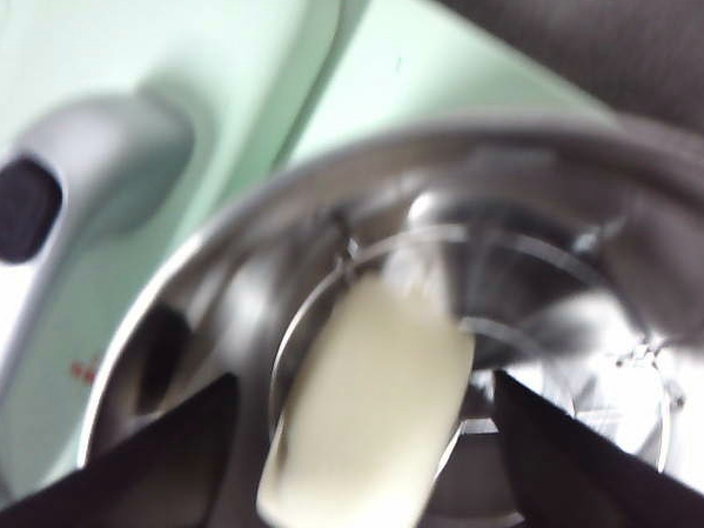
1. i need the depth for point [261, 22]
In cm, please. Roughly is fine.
Depth: 13 centimetres.
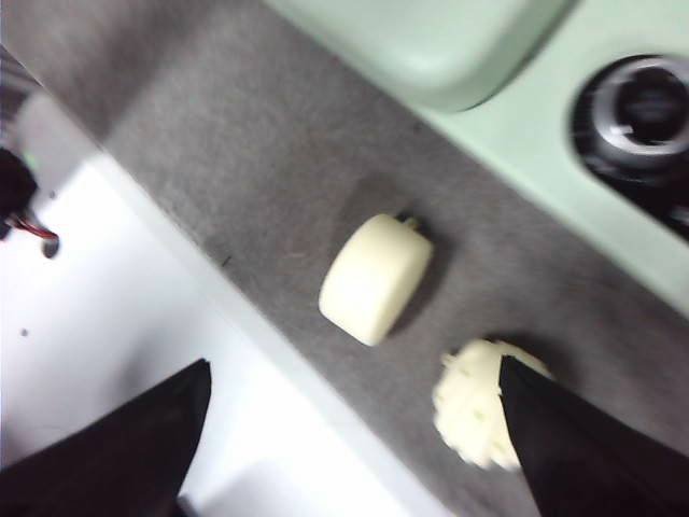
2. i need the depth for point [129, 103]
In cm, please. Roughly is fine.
Depth: 34 centimetres.
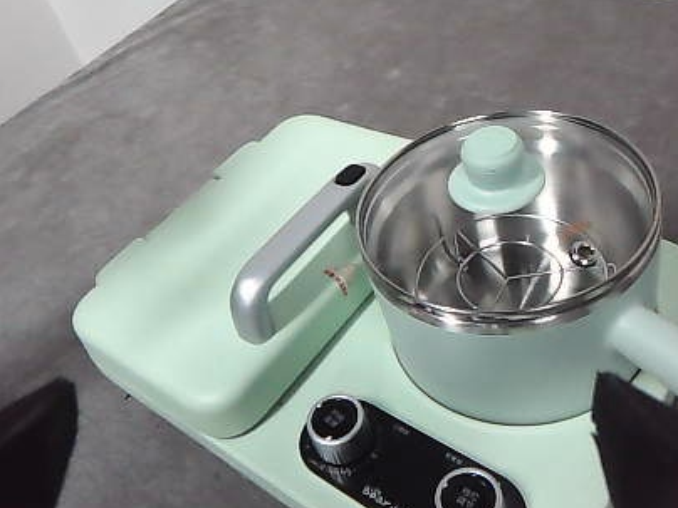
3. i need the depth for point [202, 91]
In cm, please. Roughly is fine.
Depth: 85 centimetres.
